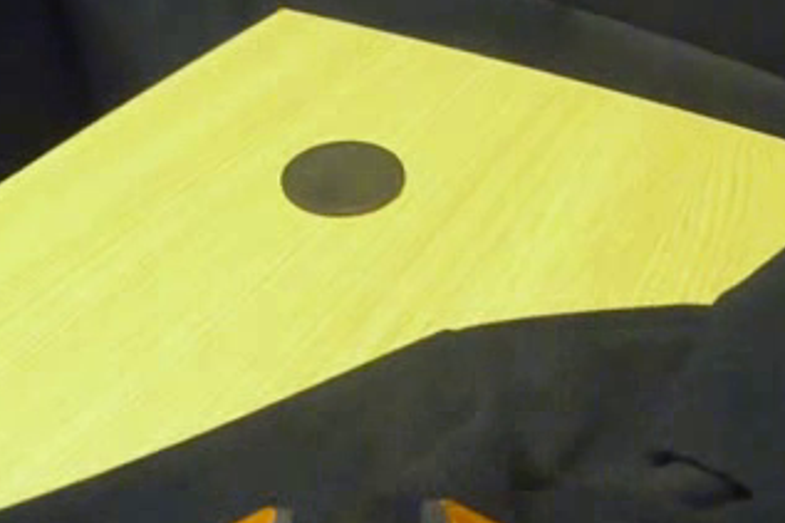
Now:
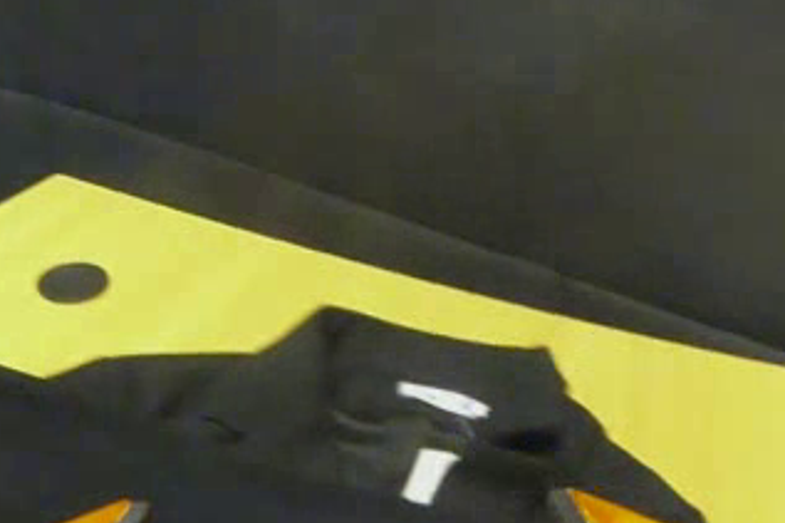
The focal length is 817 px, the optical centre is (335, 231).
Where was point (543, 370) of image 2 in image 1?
out of view
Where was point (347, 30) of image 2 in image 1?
out of view
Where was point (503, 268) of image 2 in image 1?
out of view
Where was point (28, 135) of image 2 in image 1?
out of view
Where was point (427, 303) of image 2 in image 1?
out of view
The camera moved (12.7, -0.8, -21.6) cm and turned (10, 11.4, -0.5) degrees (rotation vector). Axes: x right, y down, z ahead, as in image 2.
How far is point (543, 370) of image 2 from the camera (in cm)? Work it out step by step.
In image 1: out of view, so can't triangulate
Estimated depth ≈ 45.3 cm
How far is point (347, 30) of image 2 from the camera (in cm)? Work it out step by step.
In image 1: out of view, so can't triangulate
Estimated depth ≈ 69.0 cm
